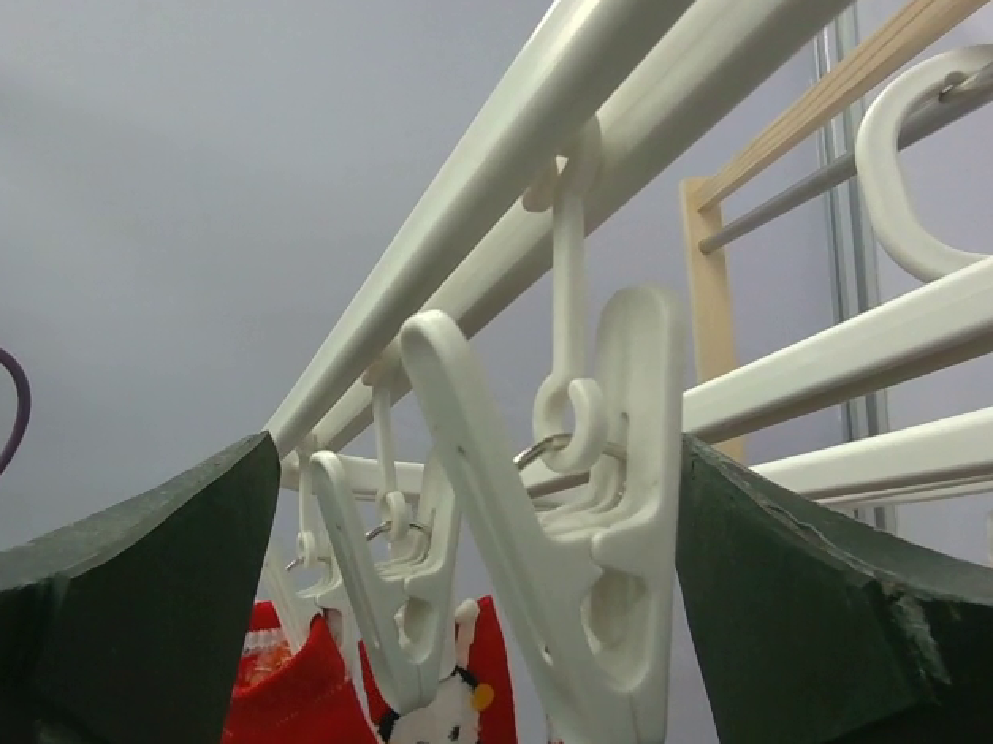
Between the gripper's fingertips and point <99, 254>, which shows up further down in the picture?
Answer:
The gripper's fingertips
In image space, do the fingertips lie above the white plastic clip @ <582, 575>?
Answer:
Yep
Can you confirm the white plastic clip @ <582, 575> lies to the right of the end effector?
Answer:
Yep
